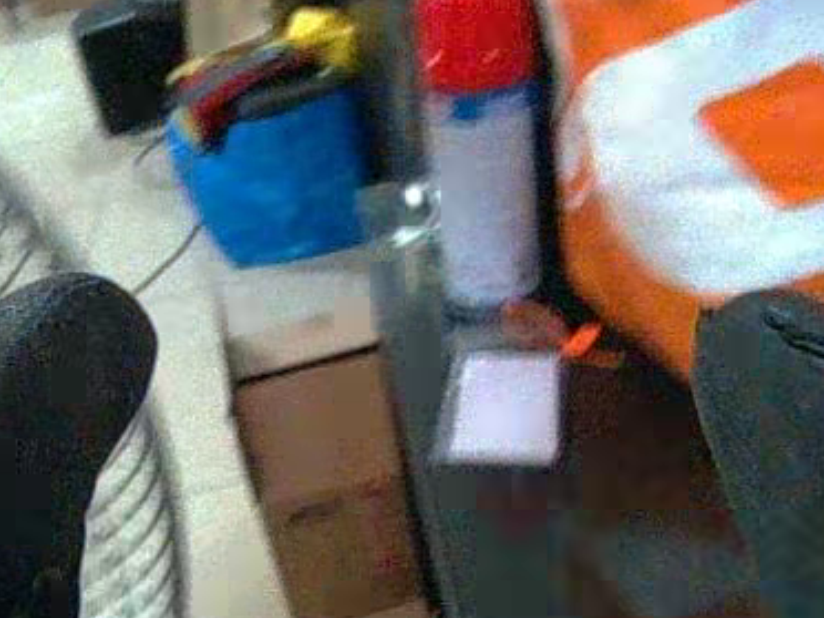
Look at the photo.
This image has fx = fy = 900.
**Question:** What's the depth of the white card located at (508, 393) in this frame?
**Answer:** around 46.8 cm

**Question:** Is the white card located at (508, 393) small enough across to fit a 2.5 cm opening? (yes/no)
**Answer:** no

